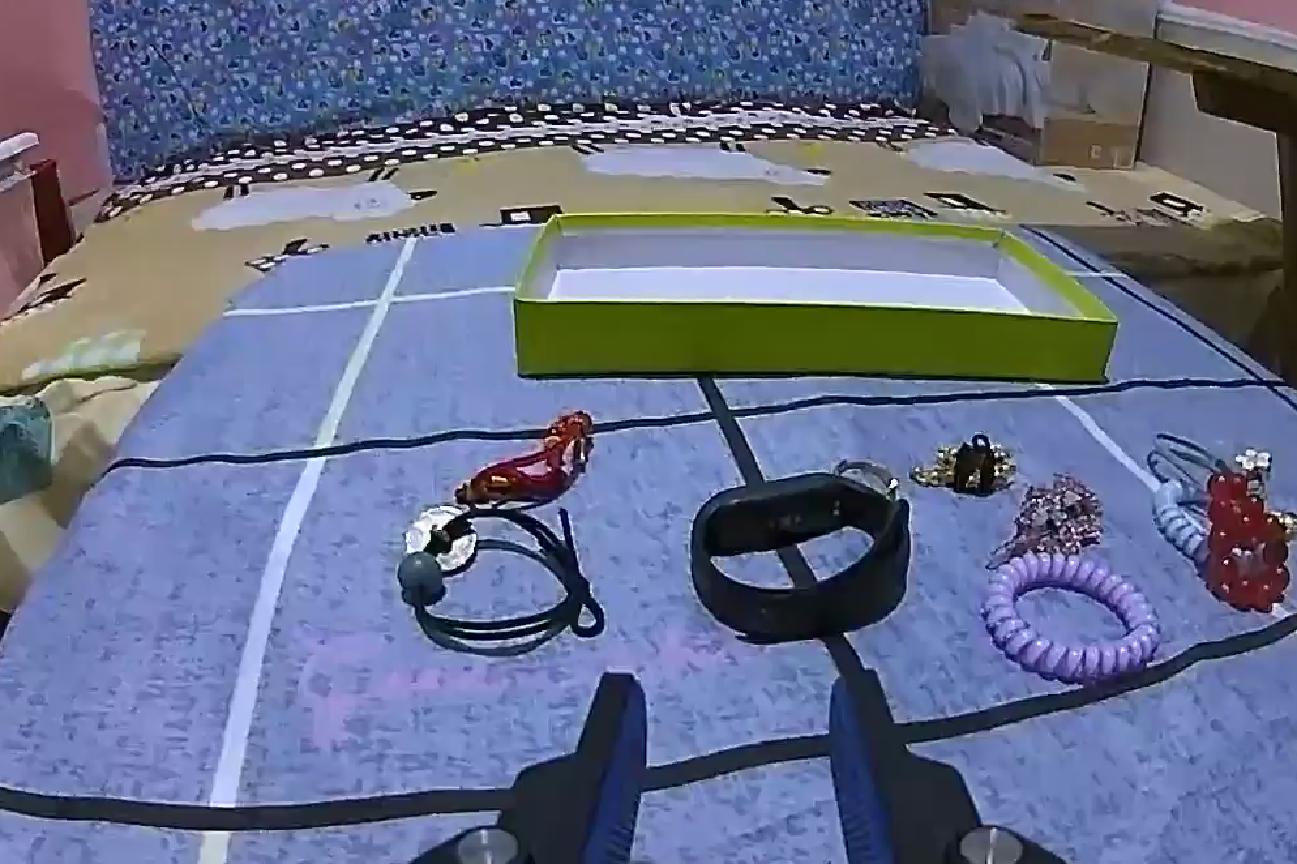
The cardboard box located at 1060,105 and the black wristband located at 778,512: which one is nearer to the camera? The black wristband is closer.
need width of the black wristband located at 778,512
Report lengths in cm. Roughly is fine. Just about 6 centimetres.
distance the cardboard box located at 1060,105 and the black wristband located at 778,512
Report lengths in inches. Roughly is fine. They're about 54 inches apart.
